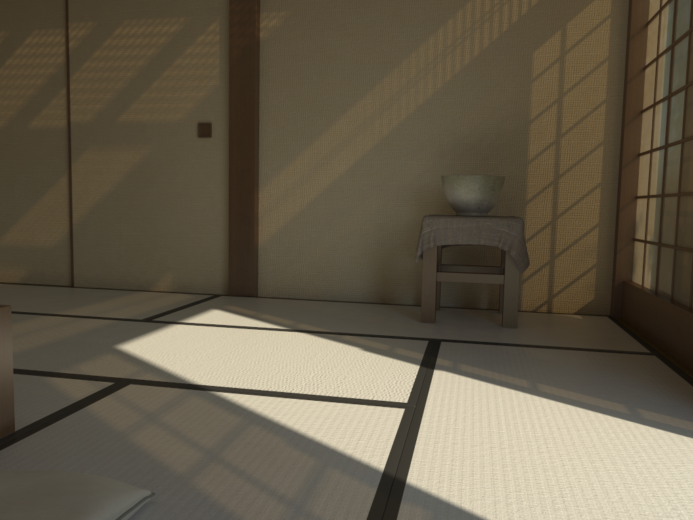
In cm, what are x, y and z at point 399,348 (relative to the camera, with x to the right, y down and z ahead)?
(24, 40, 271)

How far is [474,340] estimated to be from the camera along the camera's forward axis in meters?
2.91

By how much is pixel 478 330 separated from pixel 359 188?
1349 millimetres

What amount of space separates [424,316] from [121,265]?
2.37 meters

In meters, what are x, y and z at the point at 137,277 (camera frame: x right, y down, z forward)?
(-1.53, 0.13, 4.40)

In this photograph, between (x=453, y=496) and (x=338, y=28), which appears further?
(x=338, y=28)

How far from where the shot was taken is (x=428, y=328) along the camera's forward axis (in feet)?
10.4

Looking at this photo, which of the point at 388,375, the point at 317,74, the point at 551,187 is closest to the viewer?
the point at 388,375

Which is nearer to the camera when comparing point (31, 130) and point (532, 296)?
point (532, 296)

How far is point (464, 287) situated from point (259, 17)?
7.40 ft

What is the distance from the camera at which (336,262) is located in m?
4.07

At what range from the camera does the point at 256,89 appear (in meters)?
4.02

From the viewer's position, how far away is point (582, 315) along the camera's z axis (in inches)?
144

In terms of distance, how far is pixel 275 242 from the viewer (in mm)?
4149

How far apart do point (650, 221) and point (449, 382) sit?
1.82 metres

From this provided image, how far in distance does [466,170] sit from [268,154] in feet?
4.39

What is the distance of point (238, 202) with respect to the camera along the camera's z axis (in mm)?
4100

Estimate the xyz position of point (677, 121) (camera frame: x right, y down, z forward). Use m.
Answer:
(1.60, -0.67, 2.91)

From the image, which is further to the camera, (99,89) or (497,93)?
(99,89)

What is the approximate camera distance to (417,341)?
2.85 meters

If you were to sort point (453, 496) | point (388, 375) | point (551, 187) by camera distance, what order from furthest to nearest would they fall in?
point (551, 187) > point (388, 375) > point (453, 496)

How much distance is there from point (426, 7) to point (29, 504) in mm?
3567

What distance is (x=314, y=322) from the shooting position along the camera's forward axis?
326cm
